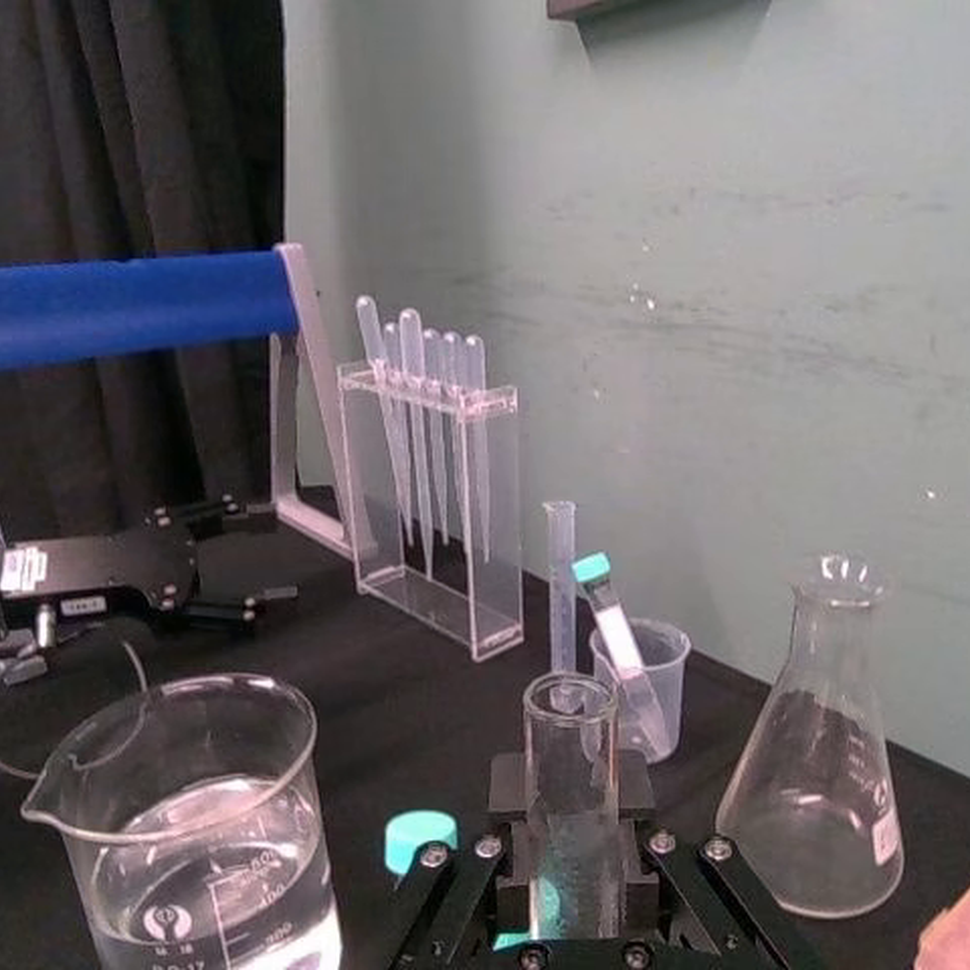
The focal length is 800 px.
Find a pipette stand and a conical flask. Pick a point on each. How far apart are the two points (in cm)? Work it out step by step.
Pipette stand: pixel (447, 601), depth: about 62.6 cm
Conical flask: pixel (807, 807), depth: about 34.2 cm
Difference across the image: about 18.9 cm
Depth difference = 62.6 - 34.2 = 28.4 cm
Total distance = sqrt(difference across the image^2 + depth difference^2) = sqrt(18.9^2 + 28.4^2) = 34.1 cm
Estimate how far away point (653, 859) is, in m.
0.15
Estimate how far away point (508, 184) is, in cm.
95.5
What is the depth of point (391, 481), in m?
0.64
